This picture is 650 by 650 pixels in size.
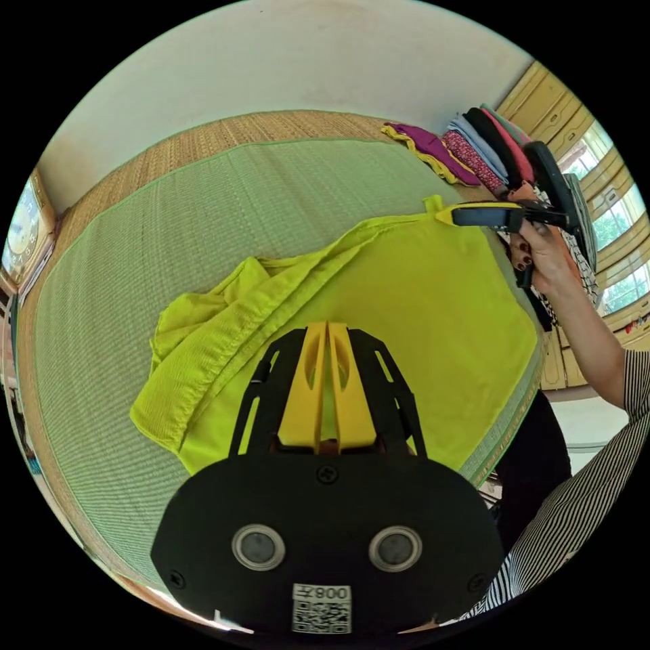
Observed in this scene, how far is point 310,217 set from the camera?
0.285 meters

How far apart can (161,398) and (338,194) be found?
0.426 meters

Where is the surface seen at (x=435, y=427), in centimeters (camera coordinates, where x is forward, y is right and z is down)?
(22.9, 15.5, 13.9)

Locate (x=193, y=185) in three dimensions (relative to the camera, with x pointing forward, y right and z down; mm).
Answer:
(253, -266, -287)

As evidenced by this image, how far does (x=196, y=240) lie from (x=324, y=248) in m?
0.202

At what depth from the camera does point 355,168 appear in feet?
1.141

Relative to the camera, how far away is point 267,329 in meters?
0.211

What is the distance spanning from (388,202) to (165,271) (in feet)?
1.413

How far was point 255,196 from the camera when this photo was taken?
0.273 m

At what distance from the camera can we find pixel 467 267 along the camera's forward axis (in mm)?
323

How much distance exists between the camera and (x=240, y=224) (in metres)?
0.258

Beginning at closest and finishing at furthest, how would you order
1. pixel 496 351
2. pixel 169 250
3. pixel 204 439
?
pixel 204 439 → pixel 169 250 → pixel 496 351

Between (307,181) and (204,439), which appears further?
(307,181)

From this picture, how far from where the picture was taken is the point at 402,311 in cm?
26.0

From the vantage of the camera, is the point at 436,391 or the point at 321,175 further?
the point at 321,175

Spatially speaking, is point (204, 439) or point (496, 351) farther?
point (496, 351)

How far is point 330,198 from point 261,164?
17.8 cm

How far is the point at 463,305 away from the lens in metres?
0.293

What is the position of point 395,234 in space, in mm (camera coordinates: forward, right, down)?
(292, 116, -165)

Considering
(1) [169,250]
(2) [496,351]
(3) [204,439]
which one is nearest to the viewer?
(3) [204,439]

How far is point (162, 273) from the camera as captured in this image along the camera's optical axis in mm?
215

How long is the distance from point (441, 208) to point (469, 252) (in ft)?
0.379

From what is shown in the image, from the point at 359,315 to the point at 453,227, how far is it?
33.8cm
